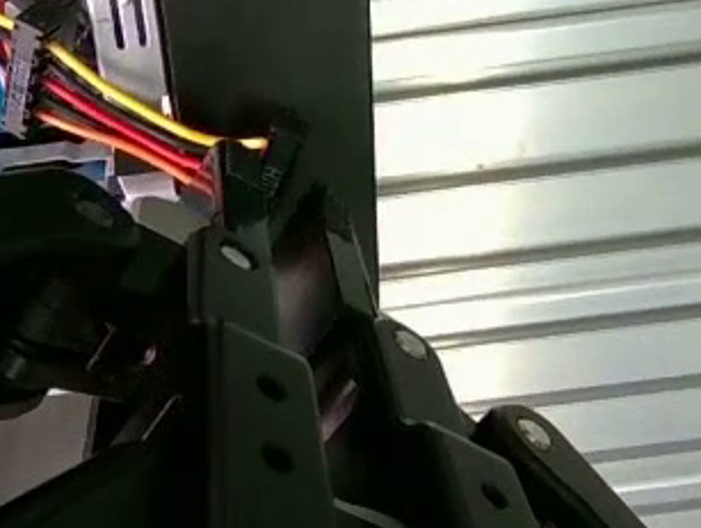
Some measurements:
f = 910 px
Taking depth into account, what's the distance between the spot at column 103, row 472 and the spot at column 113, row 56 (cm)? Close to 9.7 centimetres.
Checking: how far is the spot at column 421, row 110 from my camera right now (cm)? The depth is 36.0 centimetres.
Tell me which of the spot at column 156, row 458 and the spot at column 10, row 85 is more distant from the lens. It would be the spot at column 10, row 85.
